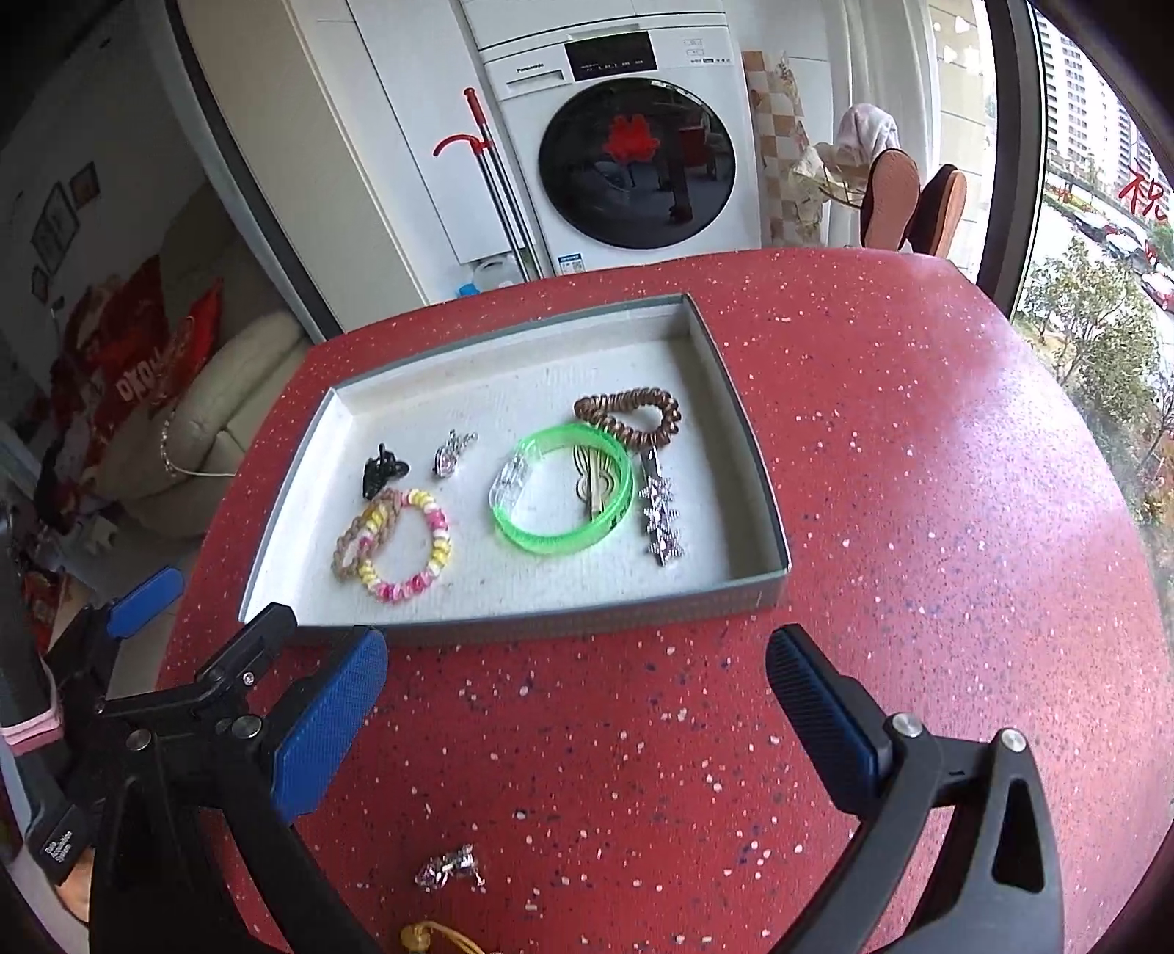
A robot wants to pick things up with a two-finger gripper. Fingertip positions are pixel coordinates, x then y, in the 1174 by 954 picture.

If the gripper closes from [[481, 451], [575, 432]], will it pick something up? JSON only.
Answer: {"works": false, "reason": "finger_hits_object"}

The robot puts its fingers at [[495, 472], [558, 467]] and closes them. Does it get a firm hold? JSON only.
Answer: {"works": true}

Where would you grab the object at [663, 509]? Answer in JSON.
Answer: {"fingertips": [[569, 478], [624, 379]]}

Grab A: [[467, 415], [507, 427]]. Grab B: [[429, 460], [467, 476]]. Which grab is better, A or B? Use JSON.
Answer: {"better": "B", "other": "misses"}

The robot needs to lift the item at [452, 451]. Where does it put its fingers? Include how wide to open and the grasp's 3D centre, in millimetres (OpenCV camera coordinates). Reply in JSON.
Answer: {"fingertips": [[432, 445], [483, 468]], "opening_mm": 52, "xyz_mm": [-75, -29, 279]}

